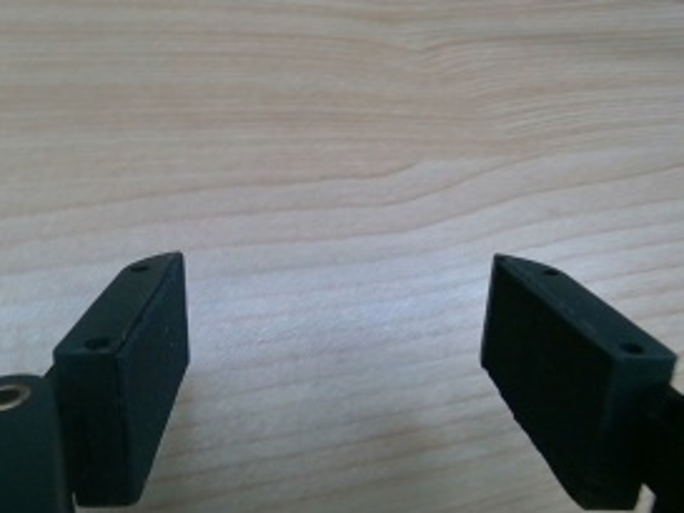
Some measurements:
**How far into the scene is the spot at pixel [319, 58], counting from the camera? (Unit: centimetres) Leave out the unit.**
18

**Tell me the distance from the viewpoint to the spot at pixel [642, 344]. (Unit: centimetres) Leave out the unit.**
7

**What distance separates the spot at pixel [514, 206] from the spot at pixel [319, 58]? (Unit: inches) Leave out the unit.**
3

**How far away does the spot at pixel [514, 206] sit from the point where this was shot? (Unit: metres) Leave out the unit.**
0.16

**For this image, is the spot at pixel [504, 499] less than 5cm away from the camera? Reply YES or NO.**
NO

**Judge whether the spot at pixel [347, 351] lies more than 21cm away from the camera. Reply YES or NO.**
NO

